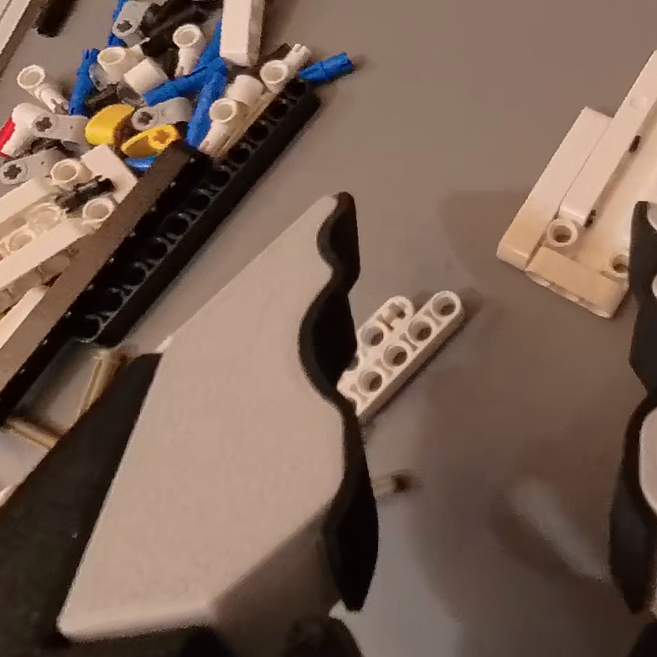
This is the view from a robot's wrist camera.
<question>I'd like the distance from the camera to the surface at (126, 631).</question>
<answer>7.0 centimeters.</answer>
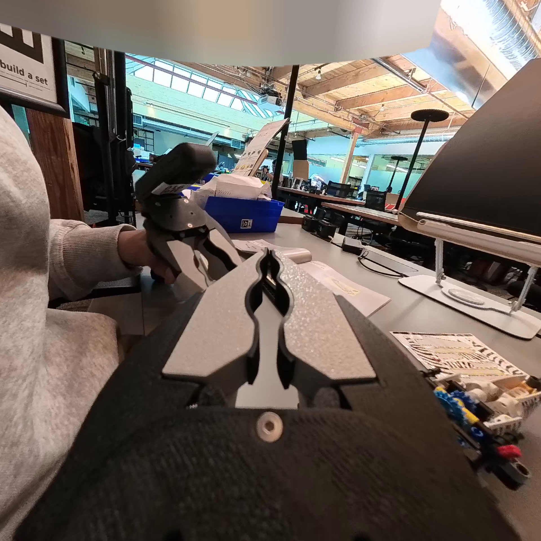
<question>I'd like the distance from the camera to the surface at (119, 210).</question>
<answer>93.1 centimeters.</answer>
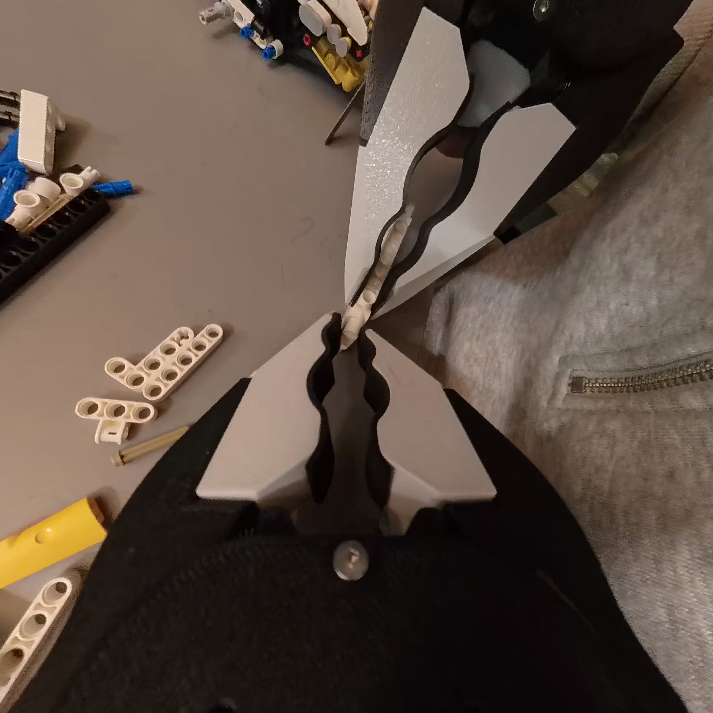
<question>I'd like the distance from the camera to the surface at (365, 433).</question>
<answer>15.4 centimeters.</answer>
